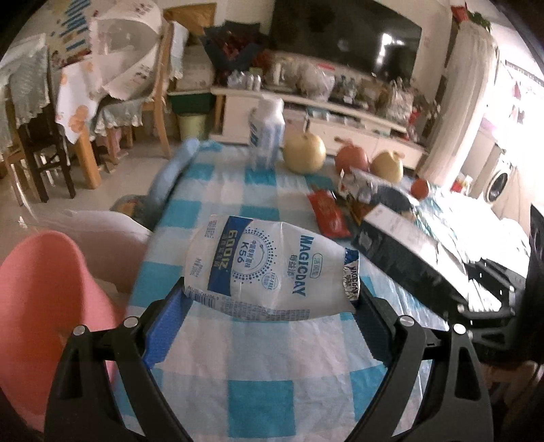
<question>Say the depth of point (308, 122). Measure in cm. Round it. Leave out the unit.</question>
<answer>124</answer>
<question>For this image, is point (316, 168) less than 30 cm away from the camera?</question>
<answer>no</answer>
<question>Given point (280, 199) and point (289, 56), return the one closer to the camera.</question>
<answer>point (280, 199)</answer>
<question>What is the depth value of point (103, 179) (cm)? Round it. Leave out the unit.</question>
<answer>100</answer>
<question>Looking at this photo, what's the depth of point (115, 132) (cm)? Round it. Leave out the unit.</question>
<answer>109</answer>
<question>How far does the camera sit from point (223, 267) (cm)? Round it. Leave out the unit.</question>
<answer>10</answer>
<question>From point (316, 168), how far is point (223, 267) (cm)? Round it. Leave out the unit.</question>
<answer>32</answer>
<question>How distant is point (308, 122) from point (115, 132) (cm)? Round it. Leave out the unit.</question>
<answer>137</answer>
